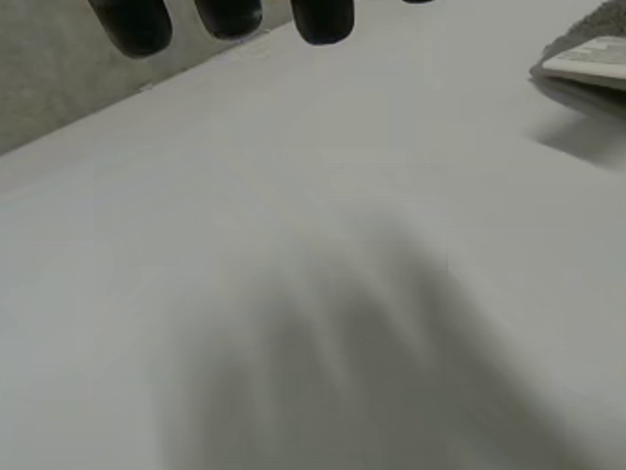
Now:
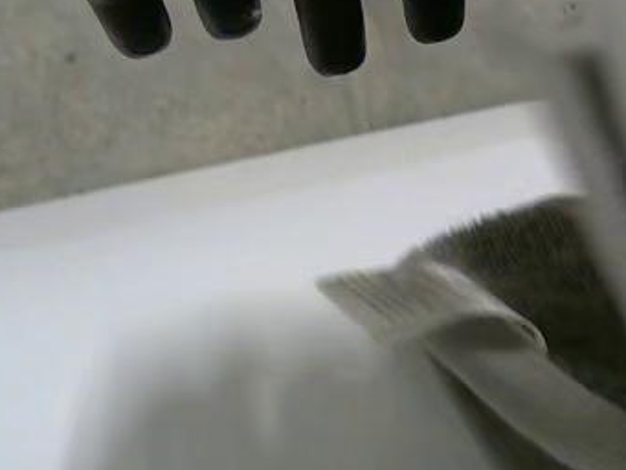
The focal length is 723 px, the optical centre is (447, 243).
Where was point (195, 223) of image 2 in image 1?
[313, 70]
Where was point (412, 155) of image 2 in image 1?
out of view
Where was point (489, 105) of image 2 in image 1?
out of view
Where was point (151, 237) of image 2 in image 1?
[284, 89]
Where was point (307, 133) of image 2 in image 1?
out of view
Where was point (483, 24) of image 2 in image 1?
out of view
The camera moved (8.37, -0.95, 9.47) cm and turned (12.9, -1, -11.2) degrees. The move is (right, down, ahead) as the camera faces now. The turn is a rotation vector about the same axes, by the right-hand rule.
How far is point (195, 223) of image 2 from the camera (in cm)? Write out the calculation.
Match in image 1: (313, 70)
Lens distortion: small
Corrected for the turn = (313, 70) rotated by (-12.9, 1, 11.2) degrees = (349, 215)
Disparity in x = 349 - 195 = 154 px
Pixels from centre = 349 - 447 = -98 px
Depth = (focal length · move right - pixels from centre · move ahead) / disparity = (723 · 8.37 - (-98) · 9.47) / 154 = (6051.51 - (-928.06)) / 154 = 6979.57 / 154 = 45.3 cm
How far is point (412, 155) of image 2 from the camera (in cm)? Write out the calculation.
Match in image 1: out of view, so can't triangulate
Estimated depth ≈ 53.8 cm
